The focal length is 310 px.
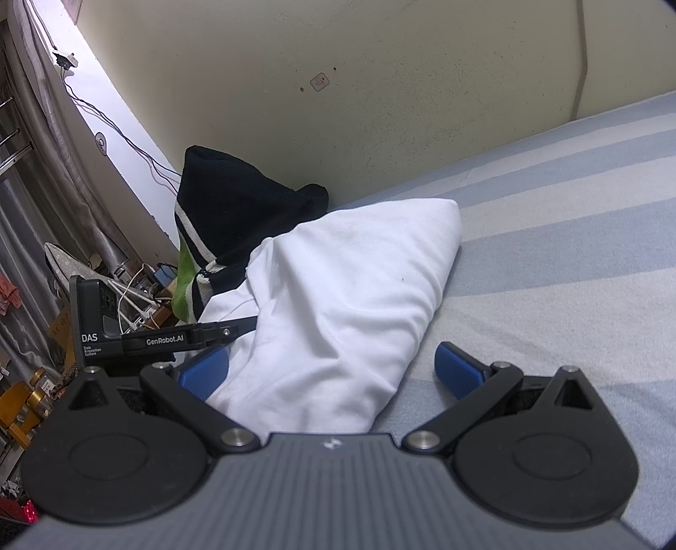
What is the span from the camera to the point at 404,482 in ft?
0.155

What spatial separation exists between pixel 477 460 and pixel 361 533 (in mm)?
27

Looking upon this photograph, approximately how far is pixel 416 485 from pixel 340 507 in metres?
0.014

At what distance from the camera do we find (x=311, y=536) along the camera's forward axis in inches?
1.43

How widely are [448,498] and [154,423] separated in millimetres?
62

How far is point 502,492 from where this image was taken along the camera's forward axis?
0.132ft

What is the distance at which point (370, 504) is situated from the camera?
0.141 ft

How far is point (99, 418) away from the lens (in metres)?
0.054

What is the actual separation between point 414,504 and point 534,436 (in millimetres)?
32

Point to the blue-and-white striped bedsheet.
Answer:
(570, 237)

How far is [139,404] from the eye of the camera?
0.247 ft

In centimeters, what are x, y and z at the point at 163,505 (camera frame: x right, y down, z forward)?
(-2.8, 3.8, 3.7)

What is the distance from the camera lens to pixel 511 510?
3.6 centimetres

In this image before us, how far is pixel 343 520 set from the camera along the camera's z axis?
0.040 metres

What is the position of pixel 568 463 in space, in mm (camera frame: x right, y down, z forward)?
(48, 37, 42)
